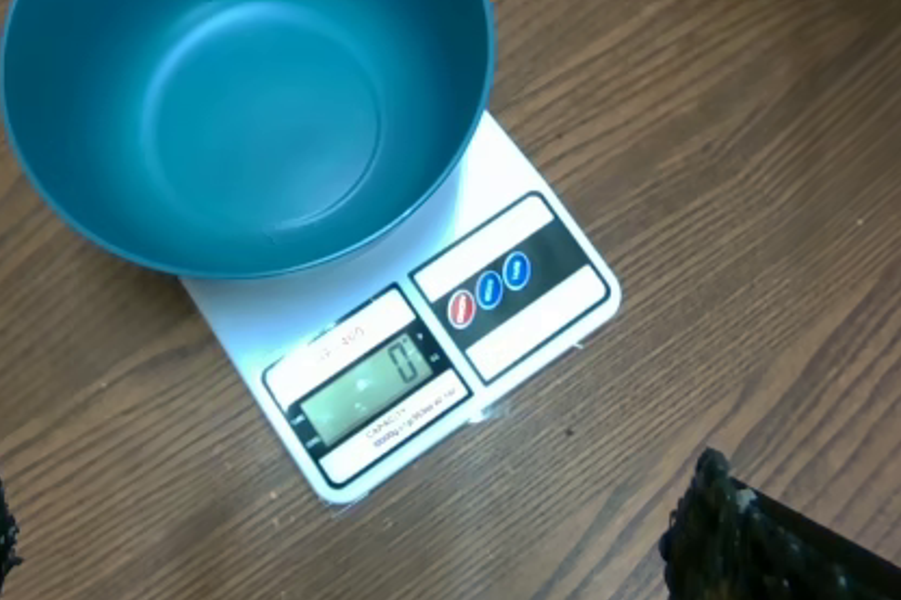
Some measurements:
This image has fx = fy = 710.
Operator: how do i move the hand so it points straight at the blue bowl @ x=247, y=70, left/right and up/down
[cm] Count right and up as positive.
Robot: (-4.6, 1.0)
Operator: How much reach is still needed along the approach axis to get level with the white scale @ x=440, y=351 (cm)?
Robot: 17.2
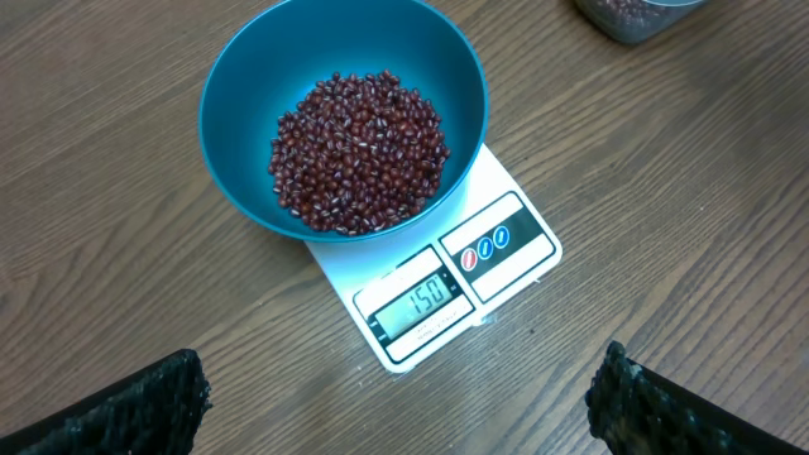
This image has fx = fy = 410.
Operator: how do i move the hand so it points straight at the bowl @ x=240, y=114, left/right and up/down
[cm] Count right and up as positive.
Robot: (-11.0, 2.1)
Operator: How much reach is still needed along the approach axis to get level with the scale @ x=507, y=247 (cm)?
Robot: 18.9
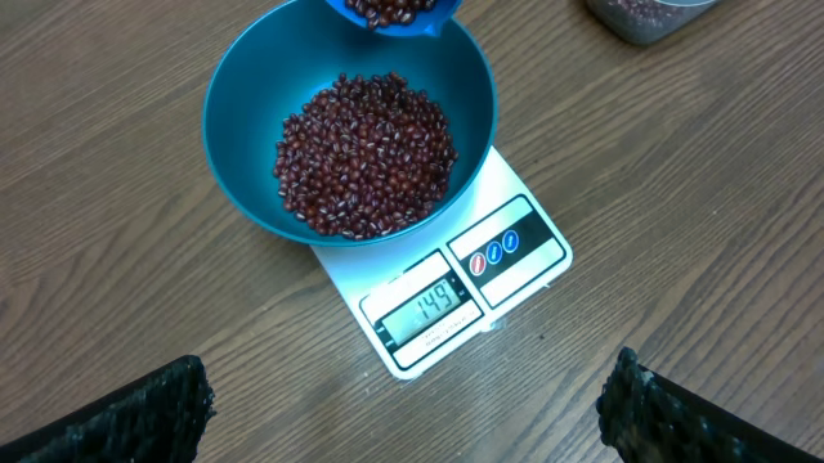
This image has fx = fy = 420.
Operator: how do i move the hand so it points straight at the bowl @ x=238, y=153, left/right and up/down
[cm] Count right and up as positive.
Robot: (-11.0, 0.2)
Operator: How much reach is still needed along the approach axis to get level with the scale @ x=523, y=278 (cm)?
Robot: 17.8
